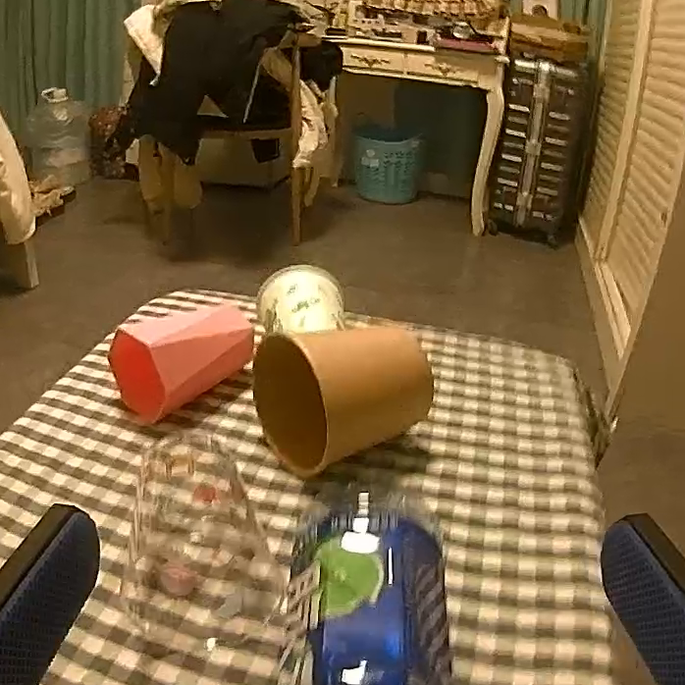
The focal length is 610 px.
need width of the brown paper cup located at (334, 394)
Measure in metres. Roughly is fine. 0.07m.
How long do you think the brown paper cup located at (334, 394) is? Measure in metres. Roughly is fine. 0.11m.
What's the distance to the brown paper cup located at (334, 394) from the camera position? Measure in metres. Roughly is fine. 0.33m.
